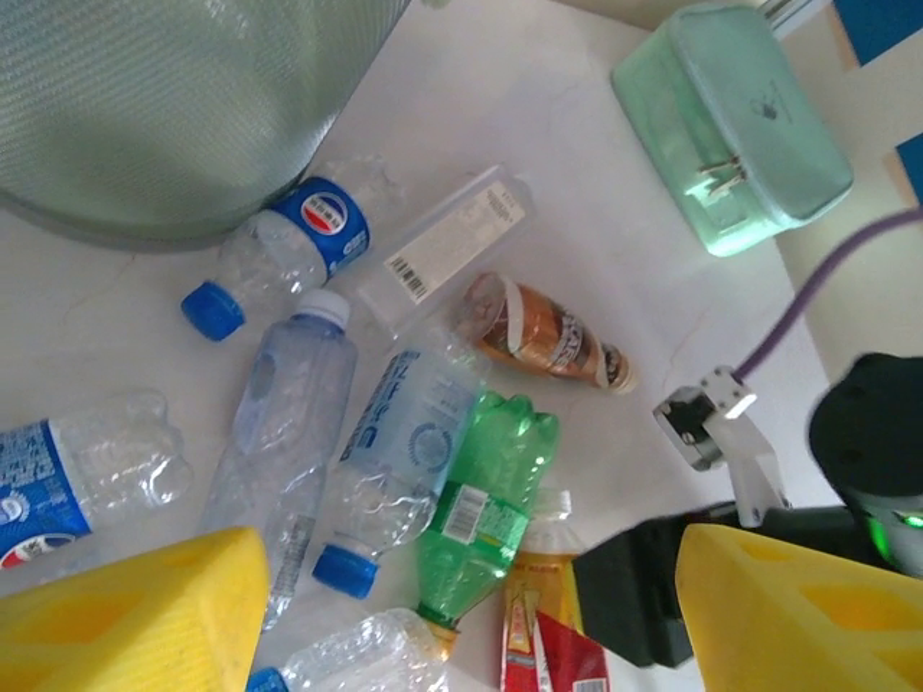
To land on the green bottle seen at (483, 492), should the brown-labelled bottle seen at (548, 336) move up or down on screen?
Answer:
down
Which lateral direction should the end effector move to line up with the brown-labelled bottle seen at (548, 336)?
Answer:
right
